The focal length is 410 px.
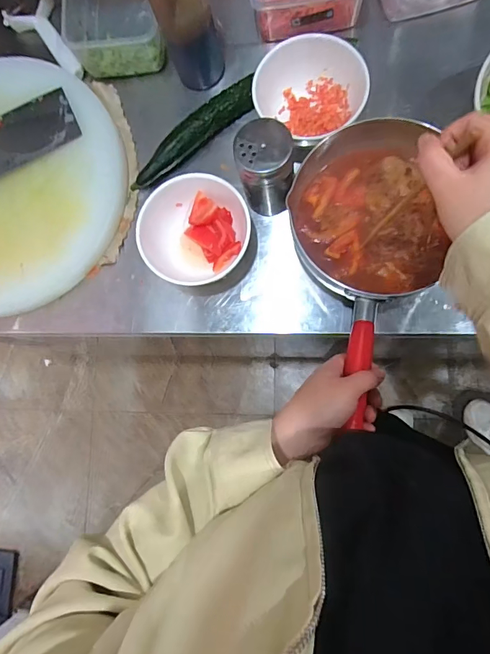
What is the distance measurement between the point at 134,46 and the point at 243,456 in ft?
1.901

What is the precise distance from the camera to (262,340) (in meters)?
1.360

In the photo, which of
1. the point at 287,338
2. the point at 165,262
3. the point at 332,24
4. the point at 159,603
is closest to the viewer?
the point at 159,603

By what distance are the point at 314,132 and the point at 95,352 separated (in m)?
1.112

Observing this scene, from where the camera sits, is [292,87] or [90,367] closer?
[292,87]

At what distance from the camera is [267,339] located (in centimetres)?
136.1

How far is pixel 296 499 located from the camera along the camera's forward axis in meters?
0.239

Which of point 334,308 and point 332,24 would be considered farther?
point 332,24

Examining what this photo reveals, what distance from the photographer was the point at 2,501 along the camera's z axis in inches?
55.53

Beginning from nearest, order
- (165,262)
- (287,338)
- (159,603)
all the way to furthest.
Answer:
1. (159,603)
2. (165,262)
3. (287,338)

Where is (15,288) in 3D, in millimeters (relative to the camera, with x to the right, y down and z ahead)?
(-308, -51, 557)

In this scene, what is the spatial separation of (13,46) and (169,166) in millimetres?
466

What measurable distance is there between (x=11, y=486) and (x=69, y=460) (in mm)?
221

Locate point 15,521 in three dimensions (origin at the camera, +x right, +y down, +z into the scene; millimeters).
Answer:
(-779, 659, 1405)

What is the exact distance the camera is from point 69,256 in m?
0.570

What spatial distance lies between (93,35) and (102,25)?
0.024 metres

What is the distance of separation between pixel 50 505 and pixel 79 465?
0.559 feet

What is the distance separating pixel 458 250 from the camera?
311mm

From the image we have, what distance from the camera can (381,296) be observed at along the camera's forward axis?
446 mm

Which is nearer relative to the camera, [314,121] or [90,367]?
[314,121]

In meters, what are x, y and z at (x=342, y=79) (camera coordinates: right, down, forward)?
(0.127, -0.323, 0.541)

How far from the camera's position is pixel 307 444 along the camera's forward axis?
1.207 ft

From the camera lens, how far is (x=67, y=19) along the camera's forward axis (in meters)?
0.575
